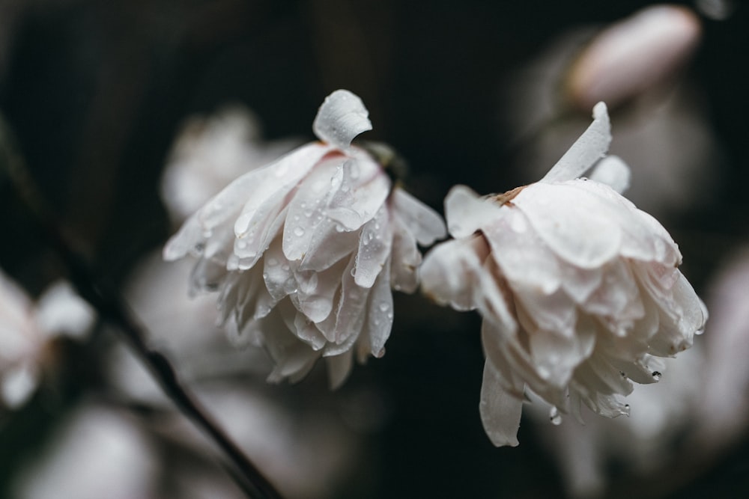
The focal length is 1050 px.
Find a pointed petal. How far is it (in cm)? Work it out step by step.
Location: (499, 410)
Edges: (486, 362), (508, 444)
Apparent span = √((508 − 486)² + (444 − 362)²) = 85 px
True span ≈ 2.4 cm
Distance from the camera = focal length × true span ÷ apparent span = 1050 × 2.4 ÷ 85 = 29.6 cm
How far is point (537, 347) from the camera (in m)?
0.283
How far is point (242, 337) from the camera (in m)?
0.336
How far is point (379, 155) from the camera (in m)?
0.334
